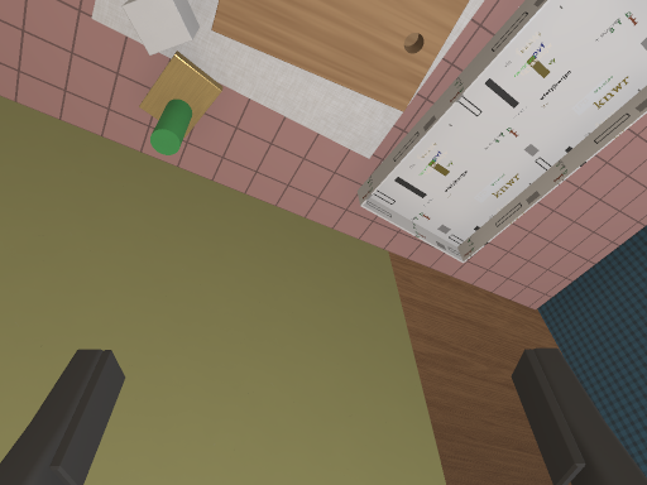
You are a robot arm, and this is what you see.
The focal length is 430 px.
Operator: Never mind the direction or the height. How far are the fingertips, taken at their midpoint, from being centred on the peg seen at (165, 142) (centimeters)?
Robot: 14.3
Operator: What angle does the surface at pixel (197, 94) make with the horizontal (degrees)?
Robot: 0
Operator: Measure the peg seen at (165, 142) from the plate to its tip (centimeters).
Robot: 5.9
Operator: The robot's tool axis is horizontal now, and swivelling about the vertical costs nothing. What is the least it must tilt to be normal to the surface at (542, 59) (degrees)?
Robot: 90
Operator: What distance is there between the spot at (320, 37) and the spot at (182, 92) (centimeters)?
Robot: 14.8
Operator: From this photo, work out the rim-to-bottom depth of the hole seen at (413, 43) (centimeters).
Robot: 1.8
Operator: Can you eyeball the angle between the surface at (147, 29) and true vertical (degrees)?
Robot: 90
